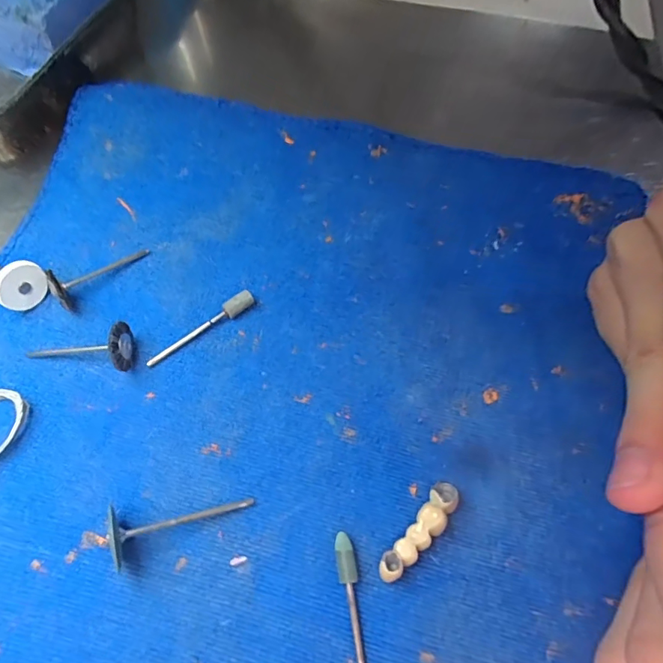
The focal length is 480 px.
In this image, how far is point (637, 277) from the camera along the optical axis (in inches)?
7.04

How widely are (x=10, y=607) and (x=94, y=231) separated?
0.477ft

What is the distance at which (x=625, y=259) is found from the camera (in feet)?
0.606

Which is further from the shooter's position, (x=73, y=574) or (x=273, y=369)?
(x=273, y=369)

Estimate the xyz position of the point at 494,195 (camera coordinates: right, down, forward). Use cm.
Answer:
(7.5, -6.5, 23.9)

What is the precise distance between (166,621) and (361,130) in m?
0.220

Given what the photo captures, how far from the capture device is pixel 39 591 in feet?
0.468

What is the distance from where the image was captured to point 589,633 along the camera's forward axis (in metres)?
0.163

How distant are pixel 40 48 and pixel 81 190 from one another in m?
0.074

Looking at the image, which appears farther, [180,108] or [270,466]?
[180,108]

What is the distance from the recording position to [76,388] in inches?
6.71

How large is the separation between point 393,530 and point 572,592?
6.0 cm

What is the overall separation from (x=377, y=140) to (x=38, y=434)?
0.198m

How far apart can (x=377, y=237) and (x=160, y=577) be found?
6.26 inches

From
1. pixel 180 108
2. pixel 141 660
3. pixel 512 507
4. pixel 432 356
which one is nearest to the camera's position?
pixel 141 660

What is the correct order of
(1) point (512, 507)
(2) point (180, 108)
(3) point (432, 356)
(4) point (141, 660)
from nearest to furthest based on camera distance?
(4) point (141, 660)
(1) point (512, 507)
(3) point (432, 356)
(2) point (180, 108)

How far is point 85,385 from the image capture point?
17.1 centimetres

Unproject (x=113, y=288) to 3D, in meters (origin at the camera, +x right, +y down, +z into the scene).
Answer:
(-0.092, -0.018, 0.190)

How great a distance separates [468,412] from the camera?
7.44 inches

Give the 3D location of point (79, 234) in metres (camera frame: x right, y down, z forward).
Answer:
(-0.112, -0.043, 0.198)

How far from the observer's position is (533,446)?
0.619 ft

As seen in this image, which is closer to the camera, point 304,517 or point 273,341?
point 304,517

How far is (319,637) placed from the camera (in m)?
0.151
